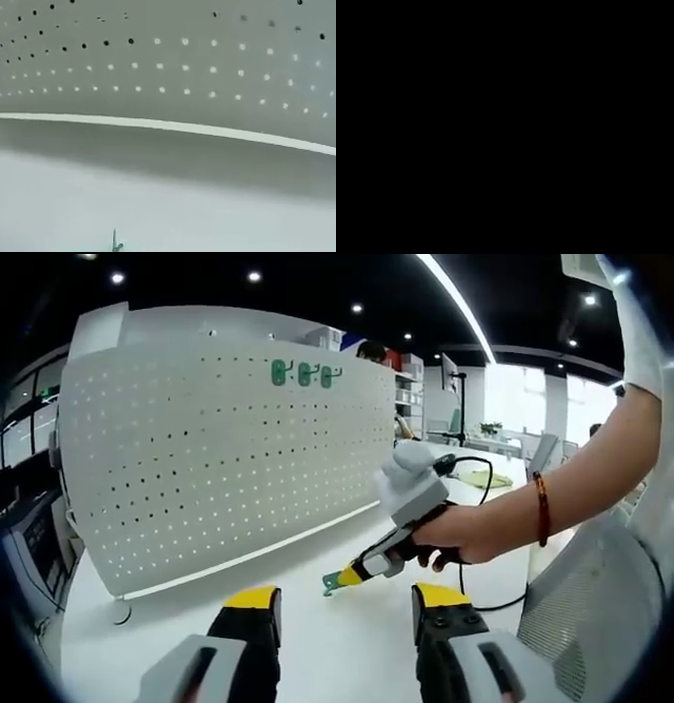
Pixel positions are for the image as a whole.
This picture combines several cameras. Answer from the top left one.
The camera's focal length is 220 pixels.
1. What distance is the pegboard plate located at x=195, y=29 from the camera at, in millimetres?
175 millimetres
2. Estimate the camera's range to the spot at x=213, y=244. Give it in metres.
0.14 metres
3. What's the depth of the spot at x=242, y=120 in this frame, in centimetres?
22 centimetres
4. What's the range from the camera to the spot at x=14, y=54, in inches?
9 inches
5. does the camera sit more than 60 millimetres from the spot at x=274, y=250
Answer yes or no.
Yes
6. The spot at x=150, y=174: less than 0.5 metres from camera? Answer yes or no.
Yes
